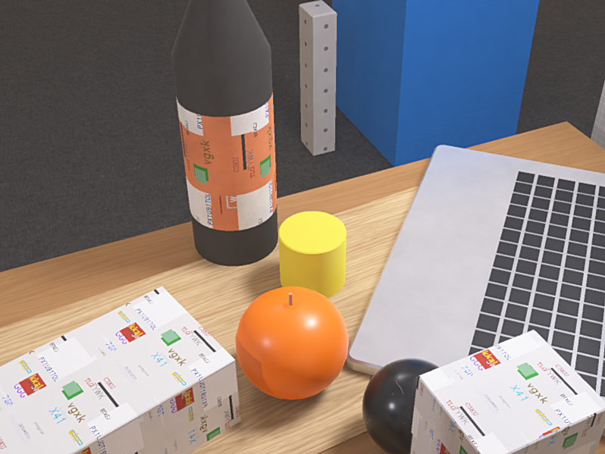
> Say the depth of the cylinder at pixel (312, 252). In cm, please. Just the number.
64.1
> Guess how far the surface at (213, 297) is from the lens. In cm, please. Just the number.
67.8
> i need the depth for the surface at (79, 29)
In cm, please. Just the number.
275.7
> Give an estimate of the distance between the cylinder at pixel (312, 252) and the laptop at pixel (493, 266). In cm, please. Just the number.
16.0
> what depth is the laptop at pixel (493, 266) at
In cm, please. Just the number.
68.6
> is the surface at (409, 403) behind the surface at (159, 123) depth-wise
nope
> At what distance from the camera does the surface at (325, 220) appear, in cm? Just the number.
67.3
